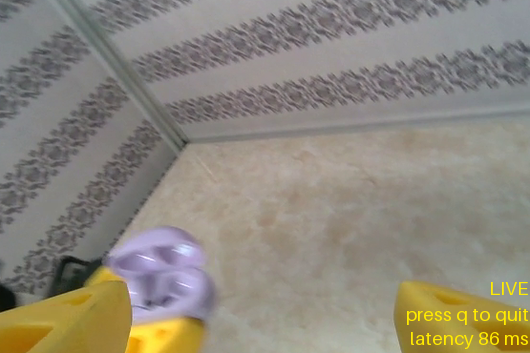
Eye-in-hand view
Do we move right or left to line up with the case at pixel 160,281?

left

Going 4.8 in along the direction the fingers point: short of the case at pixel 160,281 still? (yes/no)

No.

